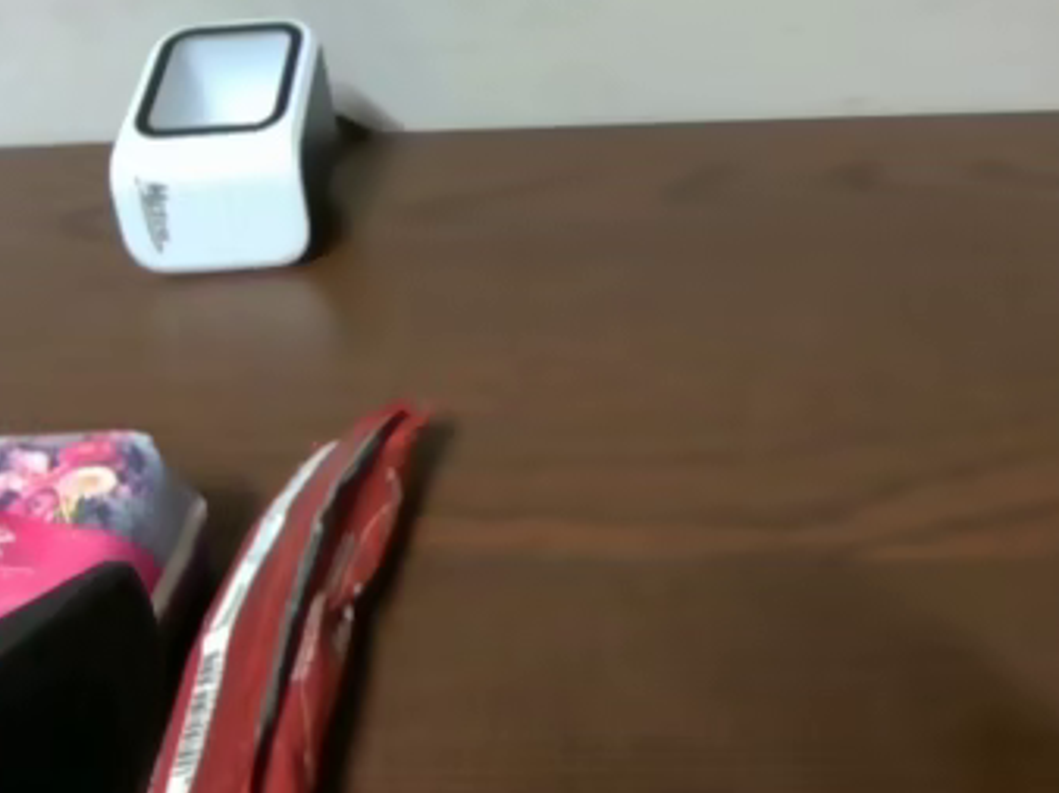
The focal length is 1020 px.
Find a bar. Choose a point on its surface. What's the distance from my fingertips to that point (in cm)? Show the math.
Where the fingertips would meet: pixel (643, 648), depth ≈ 9.5 cm
Bar: pixel (296, 625), depth ≈ 26.4 cm
Ahead = object depth - fingertip depth = 26.4 - 9.5 = 16.9 cm
Right of the fingertips ≈ -9.1 cm
Down from the fingertips ≈ 5.6 cm
Straight-line distance = sqrt(ahead^2 + right^2 + down^2) = sqrt(16.9^2 + (-9.1)^2 + 5.6^2) = 20.0 cm
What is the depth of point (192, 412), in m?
0.39
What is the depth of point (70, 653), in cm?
8.1
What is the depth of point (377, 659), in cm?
28.7
